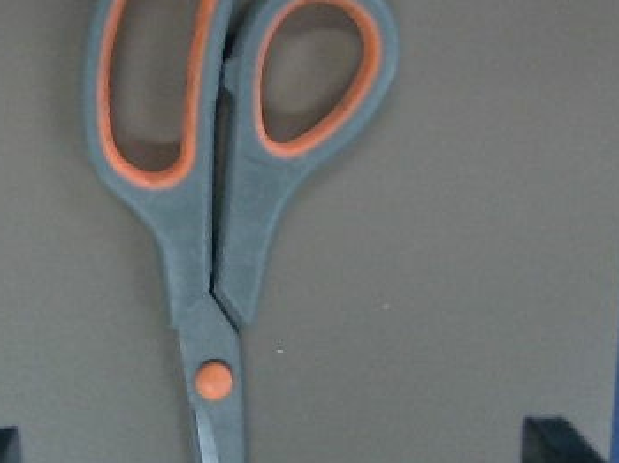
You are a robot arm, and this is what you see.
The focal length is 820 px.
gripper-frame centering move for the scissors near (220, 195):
0.9 centimeters to the left; 3.9 centimeters up.
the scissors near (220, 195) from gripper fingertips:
6.9 centimeters.
